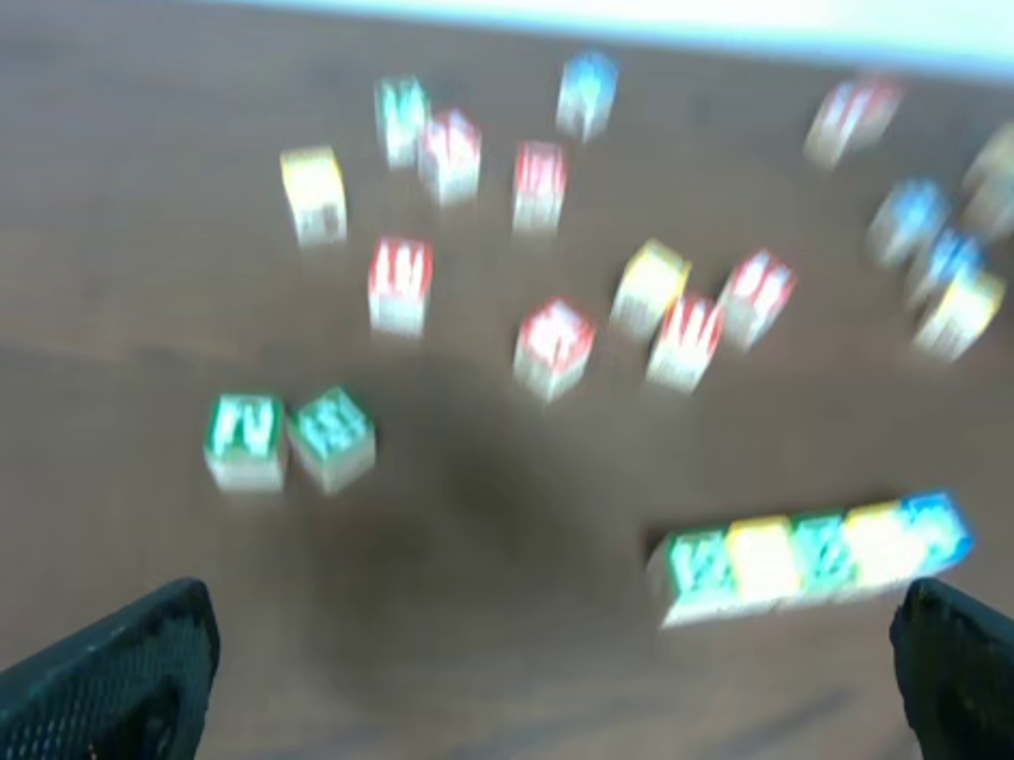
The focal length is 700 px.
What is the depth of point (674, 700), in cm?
30.5
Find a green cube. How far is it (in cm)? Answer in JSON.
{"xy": [246, 448], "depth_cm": 30.5}
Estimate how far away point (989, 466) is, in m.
0.402
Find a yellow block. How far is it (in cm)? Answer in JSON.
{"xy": [756, 537], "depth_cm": 32.1}
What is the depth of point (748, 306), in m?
0.408
